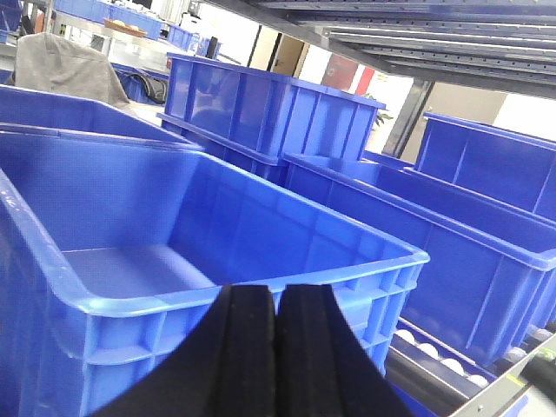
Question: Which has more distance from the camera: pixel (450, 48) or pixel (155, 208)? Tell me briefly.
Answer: Out of pixel (155, 208) and pixel (450, 48), the one further from the camera is pixel (450, 48).

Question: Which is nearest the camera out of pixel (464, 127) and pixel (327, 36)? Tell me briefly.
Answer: Between pixel (464, 127) and pixel (327, 36), the one that comes first in depth is pixel (464, 127).

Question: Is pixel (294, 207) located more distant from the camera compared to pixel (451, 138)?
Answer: no

